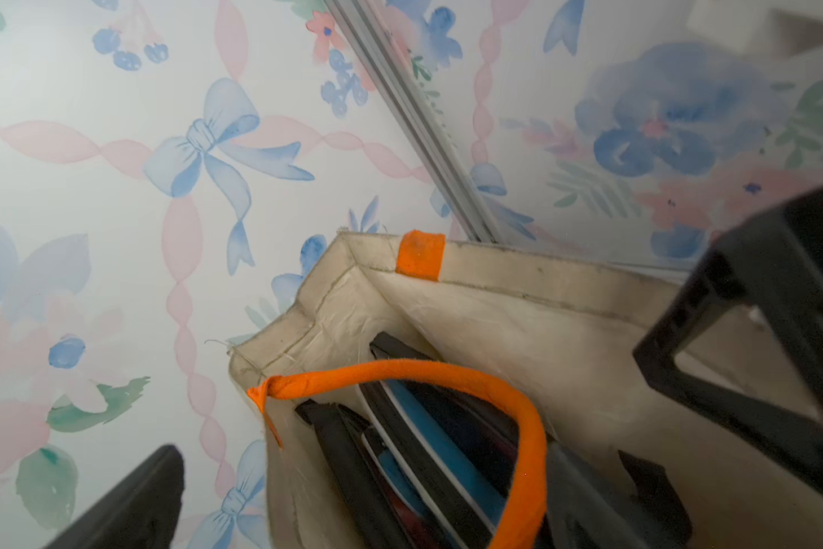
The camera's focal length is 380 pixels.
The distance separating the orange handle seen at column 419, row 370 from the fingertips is six inches.
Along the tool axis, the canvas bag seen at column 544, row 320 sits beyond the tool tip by five inches.
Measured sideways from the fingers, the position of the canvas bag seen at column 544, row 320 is four inches to the right.
